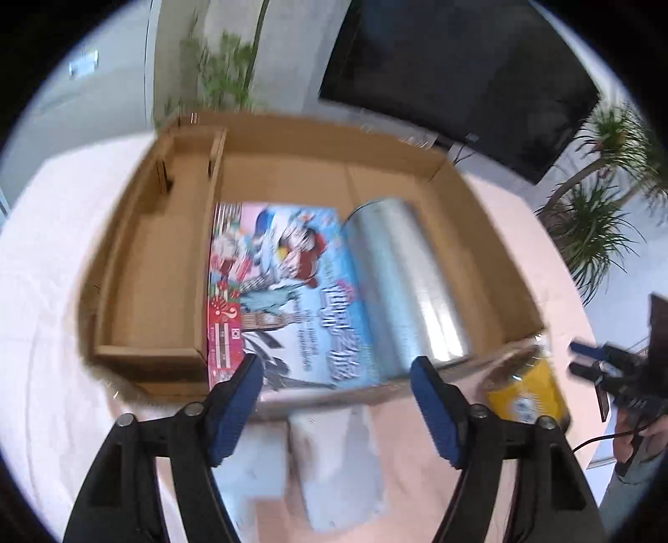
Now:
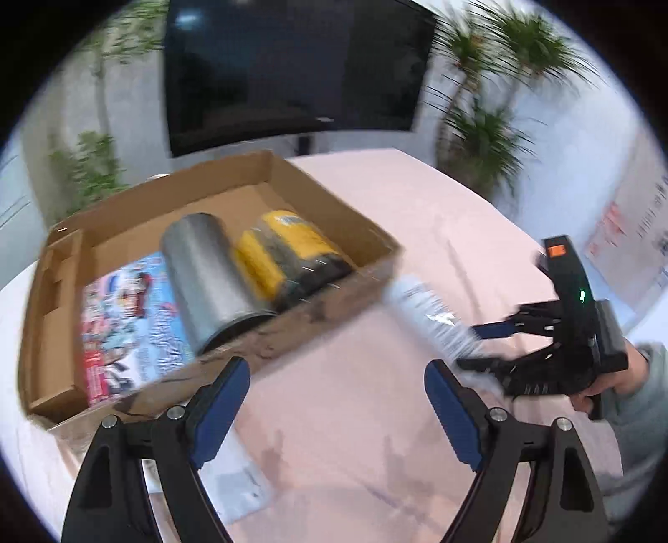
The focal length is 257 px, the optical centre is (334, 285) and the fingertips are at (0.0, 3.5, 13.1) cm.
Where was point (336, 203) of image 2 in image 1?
[503, 249]
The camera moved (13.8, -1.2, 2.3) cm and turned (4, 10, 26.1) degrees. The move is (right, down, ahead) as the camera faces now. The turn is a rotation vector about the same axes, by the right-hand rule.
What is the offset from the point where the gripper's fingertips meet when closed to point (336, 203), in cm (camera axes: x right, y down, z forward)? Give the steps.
In image 1: (503, 249)
Lens distortion: too large to triangulate
Estimated depth ~ 32.9 cm
Right of the camera ~ 0.2 cm
Down from the camera ~ -10.9 cm
Offset = (right, down, depth) - fingertips = (0.2, -10.9, 32.9) - (0.0, 3.5, 13.1) = (0.2, -14.4, 19.8) cm
Between the fingers? no
